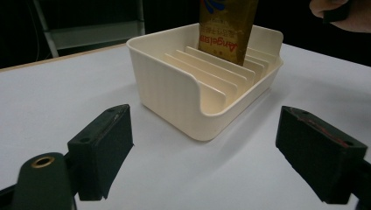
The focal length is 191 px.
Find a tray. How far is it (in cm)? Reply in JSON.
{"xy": [175, 92], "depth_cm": 20.8}
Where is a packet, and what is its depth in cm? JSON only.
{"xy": [227, 26], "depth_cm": 27.9}
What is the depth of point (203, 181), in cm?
19.2
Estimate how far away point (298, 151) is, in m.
0.082
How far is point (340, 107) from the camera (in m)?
0.318
